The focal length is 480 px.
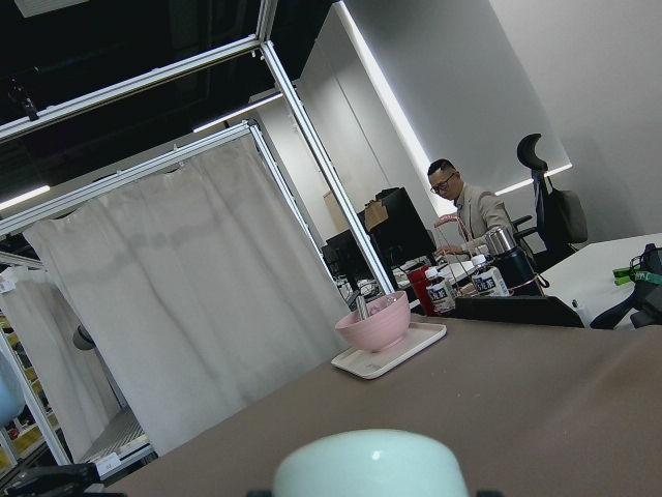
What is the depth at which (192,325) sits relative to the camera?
1845 mm

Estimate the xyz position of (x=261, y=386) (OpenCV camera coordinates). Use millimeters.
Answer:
(-278, 546, 1870)

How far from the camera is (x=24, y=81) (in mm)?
1226

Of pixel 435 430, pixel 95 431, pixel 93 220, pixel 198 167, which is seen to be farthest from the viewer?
pixel 95 431

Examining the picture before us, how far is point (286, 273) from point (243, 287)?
7.00 inches

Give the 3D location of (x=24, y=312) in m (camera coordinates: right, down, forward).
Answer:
(-1.304, 0.276, 2.021)

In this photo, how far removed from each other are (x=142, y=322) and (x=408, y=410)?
1.347 meters

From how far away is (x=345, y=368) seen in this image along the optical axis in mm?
1130

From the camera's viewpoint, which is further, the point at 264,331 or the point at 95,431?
the point at 95,431

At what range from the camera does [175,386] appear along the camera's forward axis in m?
1.805

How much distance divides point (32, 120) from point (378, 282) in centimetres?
102.3

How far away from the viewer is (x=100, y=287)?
1800mm

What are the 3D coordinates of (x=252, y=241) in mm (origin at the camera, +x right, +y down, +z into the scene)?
(-324, -21, 1954)

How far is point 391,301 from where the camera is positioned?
4.131ft

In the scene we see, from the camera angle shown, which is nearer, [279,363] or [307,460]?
[307,460]

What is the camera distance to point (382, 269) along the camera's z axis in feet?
4.613

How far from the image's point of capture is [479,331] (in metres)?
0.956

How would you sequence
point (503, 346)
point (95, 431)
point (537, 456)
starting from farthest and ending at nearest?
point (95, 431) → point (503, 346) → point (537, 456)

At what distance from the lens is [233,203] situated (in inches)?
77.07

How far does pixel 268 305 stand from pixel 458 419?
1.338m

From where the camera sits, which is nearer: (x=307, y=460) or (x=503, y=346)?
(x=307, y=460)

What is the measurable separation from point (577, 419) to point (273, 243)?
1.541 metres

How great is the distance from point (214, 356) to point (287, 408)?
32.59 inches
